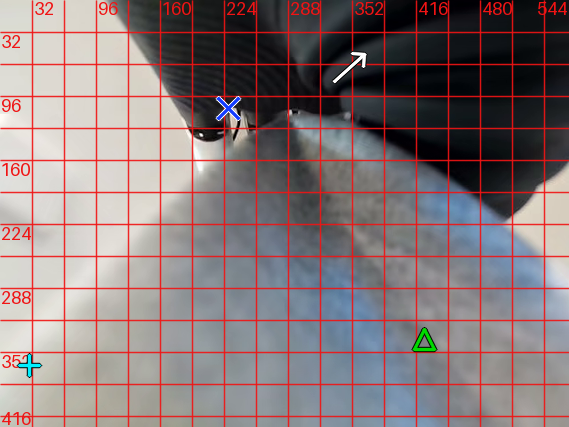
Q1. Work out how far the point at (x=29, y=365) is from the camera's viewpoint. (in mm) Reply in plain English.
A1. The depth is 103 mm.

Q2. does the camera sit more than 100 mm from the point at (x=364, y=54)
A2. no

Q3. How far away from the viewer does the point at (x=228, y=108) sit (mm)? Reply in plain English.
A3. I'd say 90 mm.

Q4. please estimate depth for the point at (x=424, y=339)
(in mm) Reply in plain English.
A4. 66 mm, roughly.

